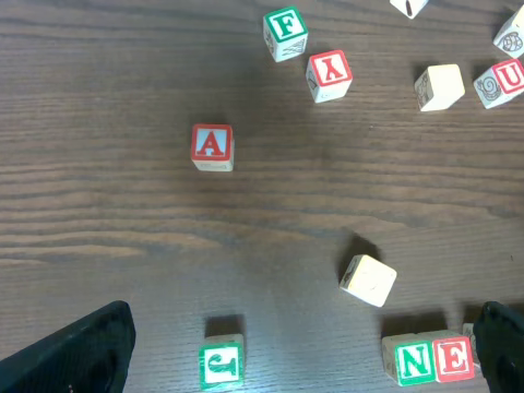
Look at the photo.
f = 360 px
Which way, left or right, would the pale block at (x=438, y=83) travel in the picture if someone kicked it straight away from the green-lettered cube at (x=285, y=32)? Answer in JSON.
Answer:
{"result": "right"}
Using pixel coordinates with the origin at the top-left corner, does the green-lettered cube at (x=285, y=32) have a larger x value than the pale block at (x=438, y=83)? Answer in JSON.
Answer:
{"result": "no"}
